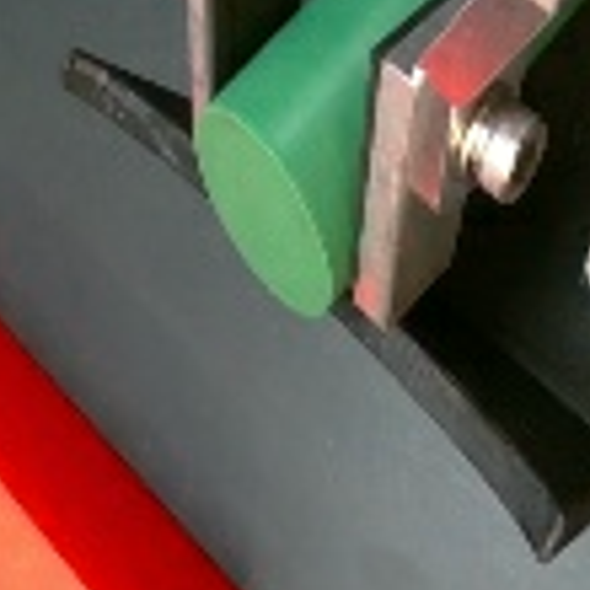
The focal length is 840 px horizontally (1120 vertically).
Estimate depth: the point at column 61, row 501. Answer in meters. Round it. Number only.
0.22
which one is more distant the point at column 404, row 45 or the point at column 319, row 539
point at column 319, row 539
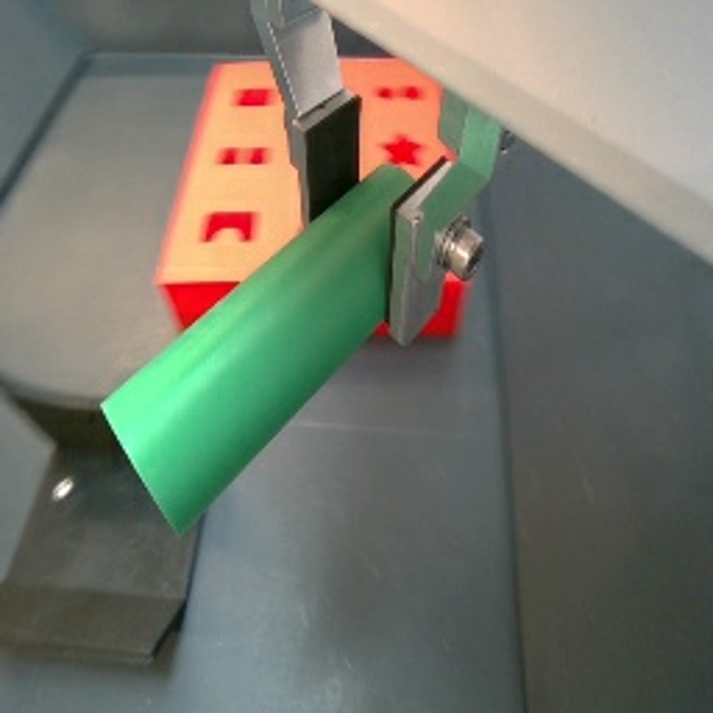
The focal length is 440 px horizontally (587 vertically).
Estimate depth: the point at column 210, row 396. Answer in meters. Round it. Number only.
0.12
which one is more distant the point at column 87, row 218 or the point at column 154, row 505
point at column 87, row 218
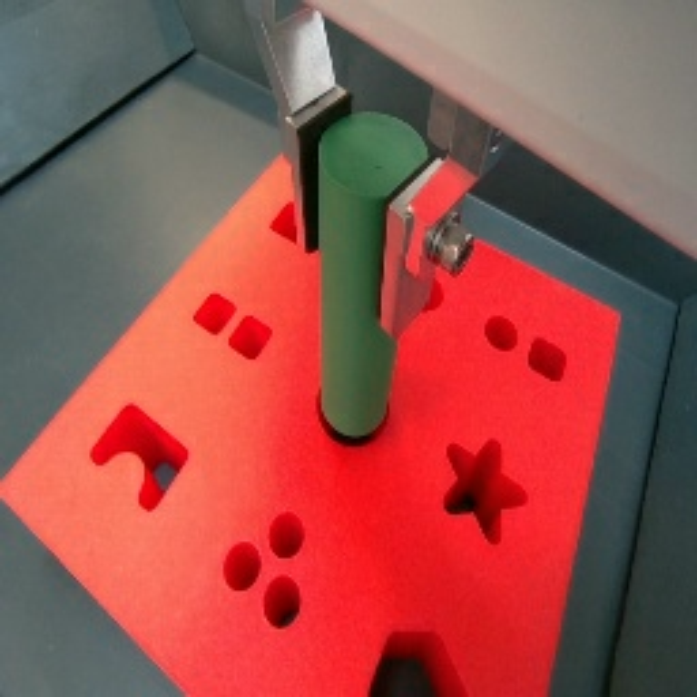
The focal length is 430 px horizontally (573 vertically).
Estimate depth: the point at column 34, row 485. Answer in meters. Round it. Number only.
0.19
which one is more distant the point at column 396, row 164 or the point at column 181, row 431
point at column 181, row 431
